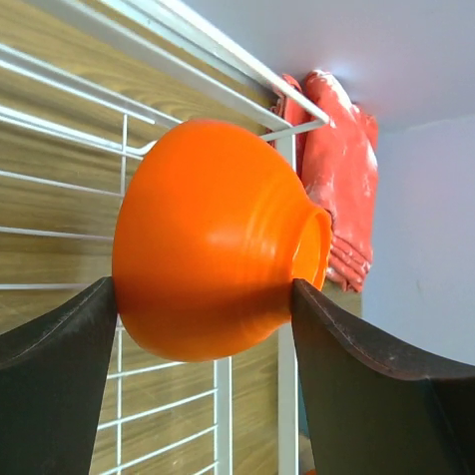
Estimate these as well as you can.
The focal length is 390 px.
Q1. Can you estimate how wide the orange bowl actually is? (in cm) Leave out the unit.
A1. 9.3

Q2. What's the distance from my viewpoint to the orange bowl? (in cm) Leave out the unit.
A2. 13.3

